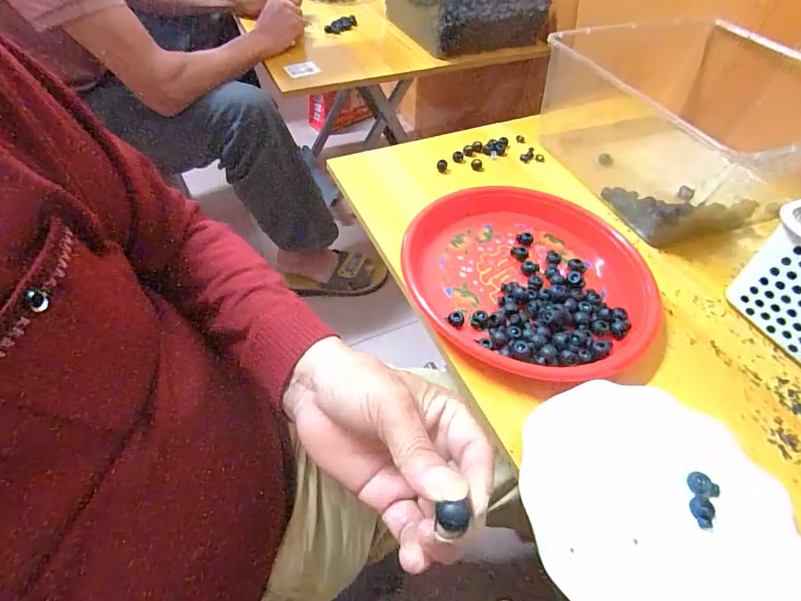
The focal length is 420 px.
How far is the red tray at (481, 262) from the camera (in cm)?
44.5
